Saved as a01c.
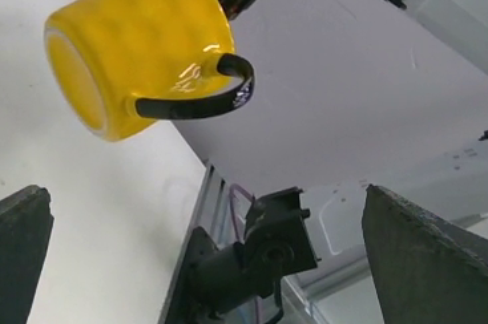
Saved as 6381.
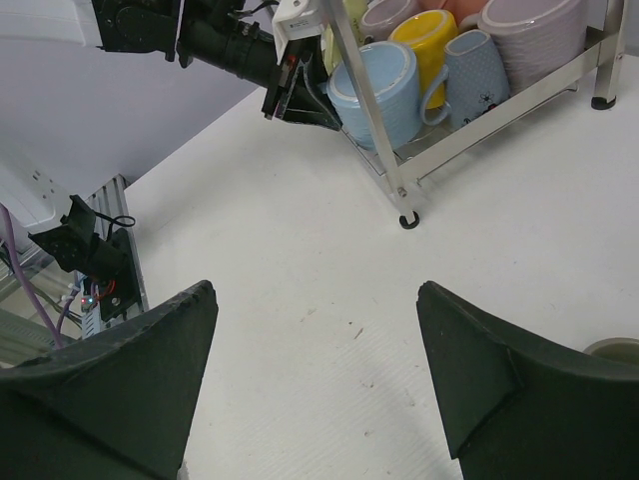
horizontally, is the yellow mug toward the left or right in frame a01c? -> Left.
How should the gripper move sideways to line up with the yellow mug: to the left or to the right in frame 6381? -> Right.
